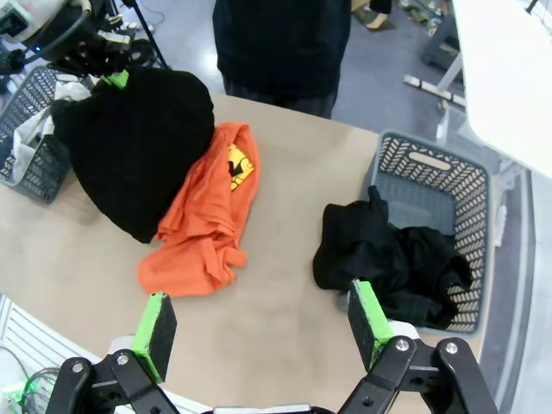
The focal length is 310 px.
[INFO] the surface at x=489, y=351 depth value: 127 cm.
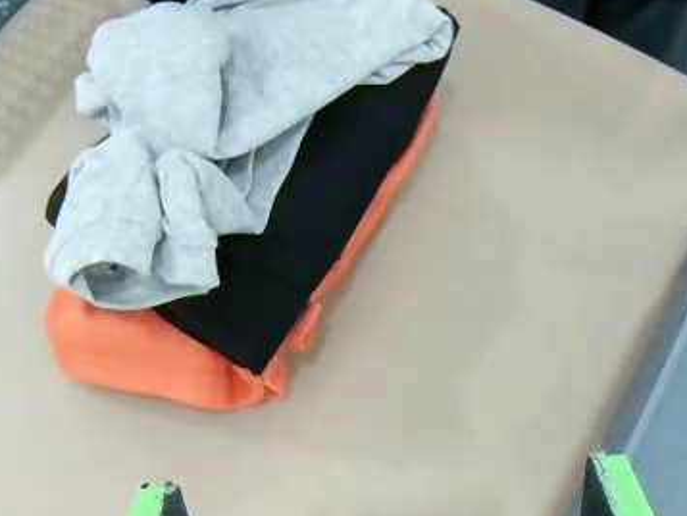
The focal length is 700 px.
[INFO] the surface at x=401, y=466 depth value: 41 cm.
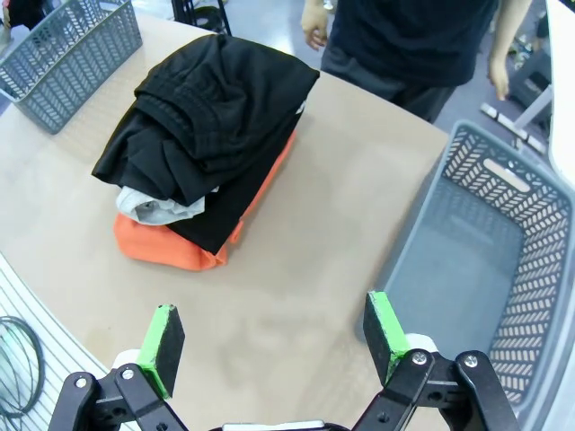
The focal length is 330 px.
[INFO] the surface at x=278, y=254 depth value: 43 cm.
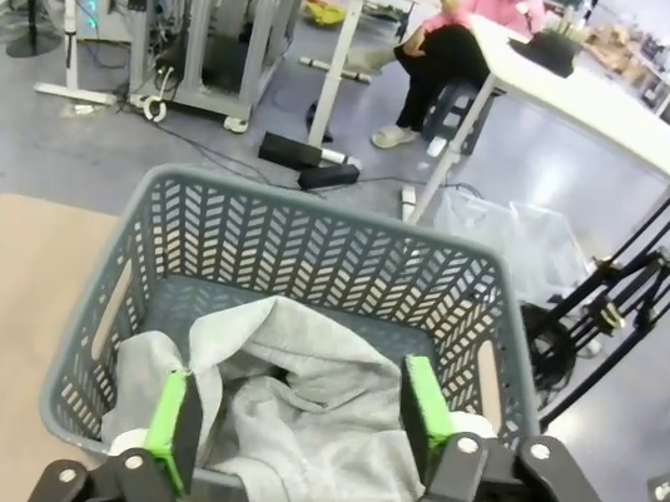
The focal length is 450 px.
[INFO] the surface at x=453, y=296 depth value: 41 cm.
